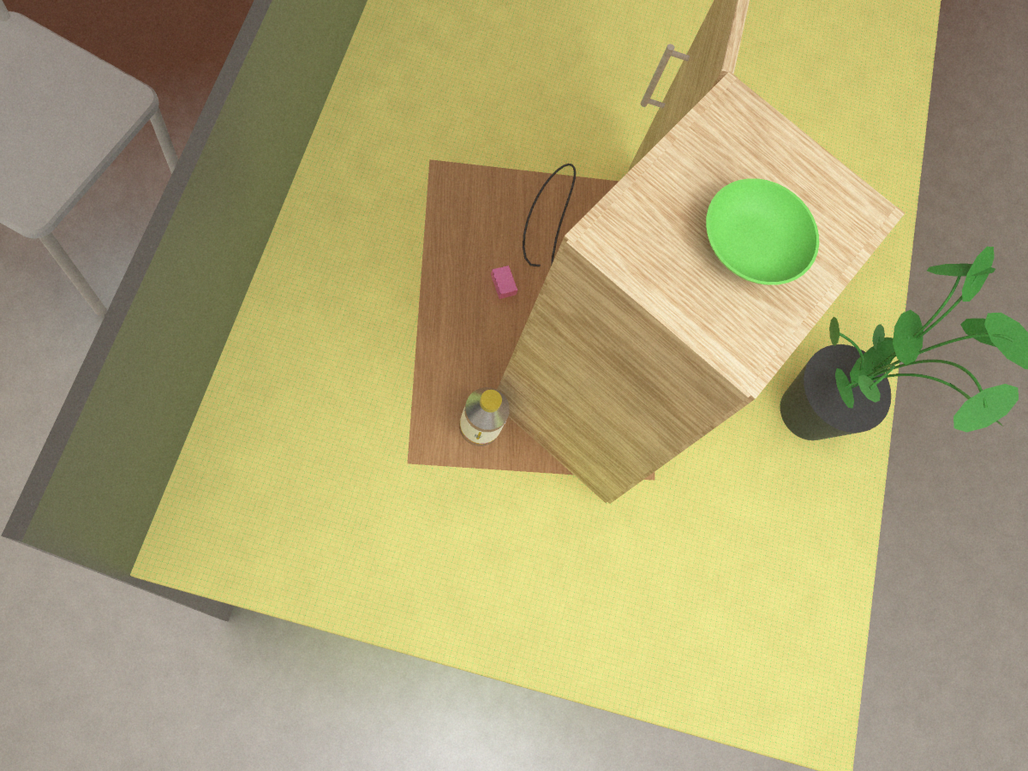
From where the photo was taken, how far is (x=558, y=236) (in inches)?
58.39

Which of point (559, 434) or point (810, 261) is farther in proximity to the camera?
point (559, 434)

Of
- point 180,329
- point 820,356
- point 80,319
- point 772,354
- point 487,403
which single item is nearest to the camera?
point 772,354

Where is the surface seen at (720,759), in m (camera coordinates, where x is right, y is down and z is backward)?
(0.507, 0.920, -2.149)

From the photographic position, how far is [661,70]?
1263 mm

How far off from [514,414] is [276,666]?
1.101 meters

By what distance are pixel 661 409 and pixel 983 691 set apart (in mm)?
1872

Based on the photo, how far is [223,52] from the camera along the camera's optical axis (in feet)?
8.393

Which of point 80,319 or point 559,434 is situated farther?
point 80,319

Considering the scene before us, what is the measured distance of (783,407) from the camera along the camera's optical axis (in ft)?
4.692

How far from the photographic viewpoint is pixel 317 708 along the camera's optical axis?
204.5 cm

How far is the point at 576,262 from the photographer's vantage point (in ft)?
2.883

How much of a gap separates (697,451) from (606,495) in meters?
0.184

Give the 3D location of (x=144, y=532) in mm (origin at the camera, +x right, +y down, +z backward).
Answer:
(-517, 205, -1221)

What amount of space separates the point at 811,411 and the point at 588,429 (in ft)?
1.243

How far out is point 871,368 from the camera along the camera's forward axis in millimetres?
1268

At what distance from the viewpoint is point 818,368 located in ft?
4.389
